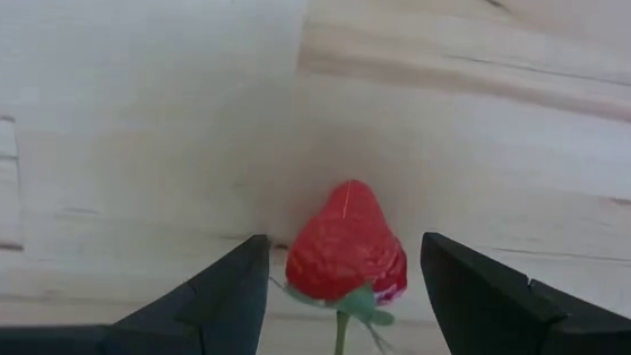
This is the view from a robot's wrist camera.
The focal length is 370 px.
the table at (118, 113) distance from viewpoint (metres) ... 0.096
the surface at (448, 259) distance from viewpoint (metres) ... 0.089
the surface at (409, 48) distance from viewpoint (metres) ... 0.100
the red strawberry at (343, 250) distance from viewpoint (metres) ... 0.088
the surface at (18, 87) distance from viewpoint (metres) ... 0.092
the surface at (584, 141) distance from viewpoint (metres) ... 0.114
